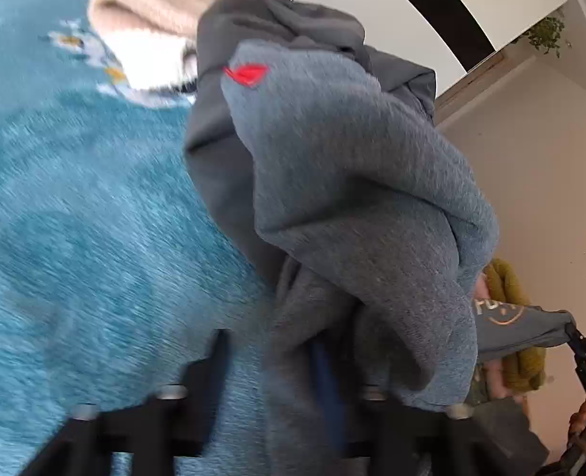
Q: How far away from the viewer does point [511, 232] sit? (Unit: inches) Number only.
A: 73.9
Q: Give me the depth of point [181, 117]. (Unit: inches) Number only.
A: 7.8
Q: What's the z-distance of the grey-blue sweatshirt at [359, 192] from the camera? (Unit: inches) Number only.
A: 3.6
